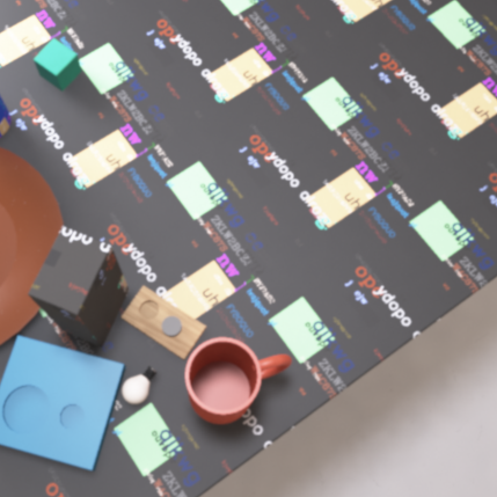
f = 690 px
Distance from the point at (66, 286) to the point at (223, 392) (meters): 0.22m
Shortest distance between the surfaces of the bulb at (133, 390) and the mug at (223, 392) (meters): 0.03m
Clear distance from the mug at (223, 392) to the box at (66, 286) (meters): 0.10m
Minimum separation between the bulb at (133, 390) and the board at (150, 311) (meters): 0.03m
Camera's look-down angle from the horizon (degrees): 71 deg
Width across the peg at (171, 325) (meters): 0.02m
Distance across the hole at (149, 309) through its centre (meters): 0.02m
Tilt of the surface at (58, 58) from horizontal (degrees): 0 deg
